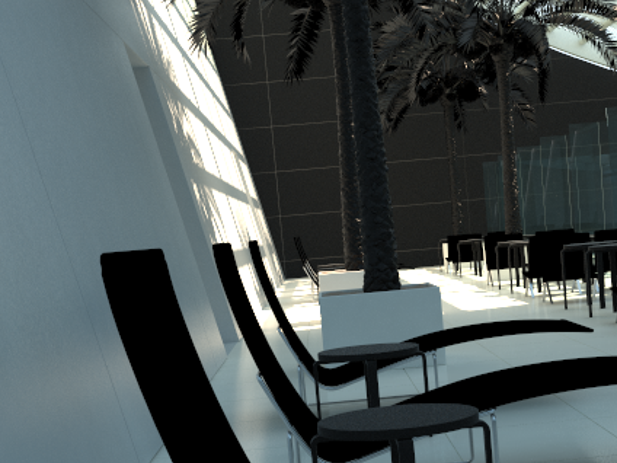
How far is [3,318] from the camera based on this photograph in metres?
4.93

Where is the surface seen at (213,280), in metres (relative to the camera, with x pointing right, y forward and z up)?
(-1.10, 14.79, -0.58)

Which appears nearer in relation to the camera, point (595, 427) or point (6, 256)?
point (6, 256)

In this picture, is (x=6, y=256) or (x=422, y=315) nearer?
(x=6, y=256)

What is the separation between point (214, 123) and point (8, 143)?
1905 centimetres

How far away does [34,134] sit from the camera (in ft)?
22.2

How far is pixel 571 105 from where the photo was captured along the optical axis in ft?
117

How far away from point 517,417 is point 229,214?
44.0 ft

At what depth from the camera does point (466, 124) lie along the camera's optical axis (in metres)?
35.6

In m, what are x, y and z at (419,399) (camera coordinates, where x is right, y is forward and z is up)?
(0.51, 5.79, -0.78)

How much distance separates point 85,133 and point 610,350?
15.3 feet

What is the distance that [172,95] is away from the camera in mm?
16821

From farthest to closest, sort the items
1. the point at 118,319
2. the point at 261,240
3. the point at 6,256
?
1. the point at 261,240
2. the point at 6,256
3. the point at 118,319

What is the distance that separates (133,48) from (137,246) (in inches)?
195

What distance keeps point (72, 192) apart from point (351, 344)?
370 centimetres

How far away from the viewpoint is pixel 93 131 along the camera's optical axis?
8887mm

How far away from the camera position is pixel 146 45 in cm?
1533

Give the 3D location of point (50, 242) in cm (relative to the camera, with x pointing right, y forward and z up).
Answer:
(-125, 624, -6)

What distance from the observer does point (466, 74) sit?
109ft

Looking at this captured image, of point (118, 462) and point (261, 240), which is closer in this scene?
point (118, 462)

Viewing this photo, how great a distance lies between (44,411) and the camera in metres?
5.04

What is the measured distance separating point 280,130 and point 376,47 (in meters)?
10.9

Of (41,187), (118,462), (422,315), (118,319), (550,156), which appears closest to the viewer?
(118,319)
